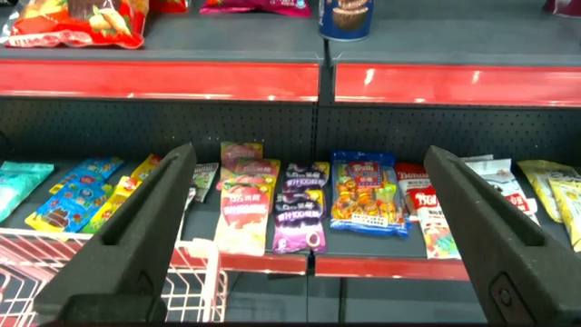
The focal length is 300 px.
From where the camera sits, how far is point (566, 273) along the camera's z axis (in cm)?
7.1

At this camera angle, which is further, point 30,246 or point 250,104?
point 250,104

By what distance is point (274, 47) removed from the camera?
0.335 metres

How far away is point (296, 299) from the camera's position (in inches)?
37.08

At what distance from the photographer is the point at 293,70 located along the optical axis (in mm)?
319

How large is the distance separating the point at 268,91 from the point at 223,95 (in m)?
0.052

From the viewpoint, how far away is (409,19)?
398 millimetres

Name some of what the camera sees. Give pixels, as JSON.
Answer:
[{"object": "white wire cart", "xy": [201, 245]}]

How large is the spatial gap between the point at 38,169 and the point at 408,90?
0.936 meters

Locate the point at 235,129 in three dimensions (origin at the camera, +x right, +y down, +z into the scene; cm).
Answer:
(-14.3, -10.3, 76.6)

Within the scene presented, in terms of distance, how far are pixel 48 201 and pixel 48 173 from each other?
10.6cm

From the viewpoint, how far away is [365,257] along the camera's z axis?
0.600 meters

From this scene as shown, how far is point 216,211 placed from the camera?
69.4cm

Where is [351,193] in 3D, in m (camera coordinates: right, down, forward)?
(0.141, 0.055, 0.679)

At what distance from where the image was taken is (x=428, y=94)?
319 mm

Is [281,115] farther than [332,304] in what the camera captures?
No

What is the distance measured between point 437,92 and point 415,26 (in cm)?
11.5

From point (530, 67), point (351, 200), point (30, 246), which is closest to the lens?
point (530, 67)
